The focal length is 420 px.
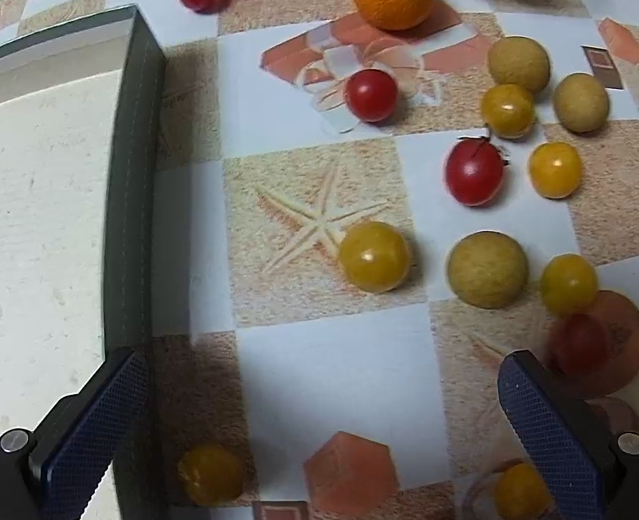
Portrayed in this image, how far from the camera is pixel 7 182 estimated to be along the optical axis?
152mm

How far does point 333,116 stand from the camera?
0.157 meters

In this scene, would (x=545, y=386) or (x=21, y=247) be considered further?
(x=21, y=247)

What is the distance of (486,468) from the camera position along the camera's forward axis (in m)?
0.128

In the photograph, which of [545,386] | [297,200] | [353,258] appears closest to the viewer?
[545,386]

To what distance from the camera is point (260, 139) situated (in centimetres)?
15.6

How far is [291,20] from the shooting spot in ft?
0.551

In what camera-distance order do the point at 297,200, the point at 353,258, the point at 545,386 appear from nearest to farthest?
the point at 545,386
the point at 353,258
the point at 297,200

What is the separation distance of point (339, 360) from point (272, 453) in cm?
4.0

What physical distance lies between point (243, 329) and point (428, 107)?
0.361ft

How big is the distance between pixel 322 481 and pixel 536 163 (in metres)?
0.136

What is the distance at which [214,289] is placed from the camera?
14.5 centimetres

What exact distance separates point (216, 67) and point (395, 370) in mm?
141

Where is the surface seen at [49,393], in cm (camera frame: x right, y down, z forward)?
(-10.3, 5.3, 13.3)

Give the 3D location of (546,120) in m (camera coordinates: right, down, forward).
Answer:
(0.097, -0.058, 0.154)

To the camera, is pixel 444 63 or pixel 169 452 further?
pixel 444 63

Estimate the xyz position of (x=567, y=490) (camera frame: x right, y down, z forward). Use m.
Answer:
(0.049, 0.047, 0.064)

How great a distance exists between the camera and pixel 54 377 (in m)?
0.134

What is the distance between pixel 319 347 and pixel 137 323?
6.2 centimetres

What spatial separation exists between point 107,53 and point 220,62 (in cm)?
5.3

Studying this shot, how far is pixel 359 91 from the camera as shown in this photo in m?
0.142

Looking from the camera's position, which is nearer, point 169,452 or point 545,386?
point 545,386

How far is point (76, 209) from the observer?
0.486 feet
